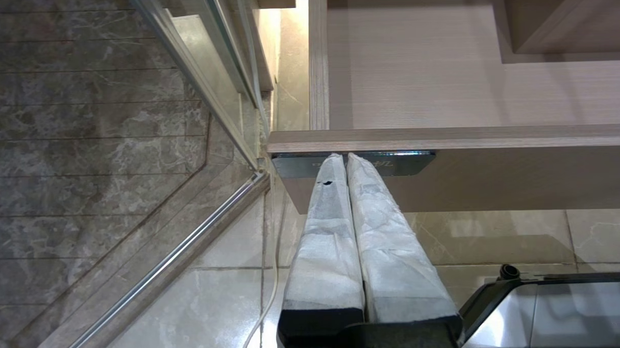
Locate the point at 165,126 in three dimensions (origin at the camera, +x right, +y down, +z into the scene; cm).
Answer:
(-27.5, -9.0, 63.4)

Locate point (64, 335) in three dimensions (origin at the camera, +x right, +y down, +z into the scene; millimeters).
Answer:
(-388, 255, 522)

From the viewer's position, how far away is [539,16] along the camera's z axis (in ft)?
1.184

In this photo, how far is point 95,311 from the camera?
20.89 inches

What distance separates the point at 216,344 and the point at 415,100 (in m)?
0.483

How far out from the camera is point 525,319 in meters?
0.349

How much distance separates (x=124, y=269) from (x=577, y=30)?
712 mm

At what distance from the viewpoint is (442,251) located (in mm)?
584

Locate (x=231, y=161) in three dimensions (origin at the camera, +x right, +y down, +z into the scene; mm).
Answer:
(-143, -23, 602)

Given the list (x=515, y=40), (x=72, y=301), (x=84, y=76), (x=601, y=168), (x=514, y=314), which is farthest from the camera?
(x=84, y=76)

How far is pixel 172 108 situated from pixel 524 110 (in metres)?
0.582

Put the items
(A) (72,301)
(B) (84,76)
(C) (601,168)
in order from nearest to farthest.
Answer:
(C) (601,168)
(A) (72,301)
(B) (84,76)

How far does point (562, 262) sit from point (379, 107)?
0.462 m

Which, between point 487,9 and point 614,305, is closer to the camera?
point 614,305

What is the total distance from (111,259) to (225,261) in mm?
190

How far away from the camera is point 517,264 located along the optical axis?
57.4cm

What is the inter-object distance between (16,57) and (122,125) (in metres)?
0.275

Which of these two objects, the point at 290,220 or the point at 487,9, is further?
the point at 290,220

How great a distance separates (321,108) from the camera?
0.892 ft

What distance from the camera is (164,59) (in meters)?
0.671

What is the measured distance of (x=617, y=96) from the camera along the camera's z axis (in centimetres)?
40.1

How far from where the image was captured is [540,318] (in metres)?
0.349
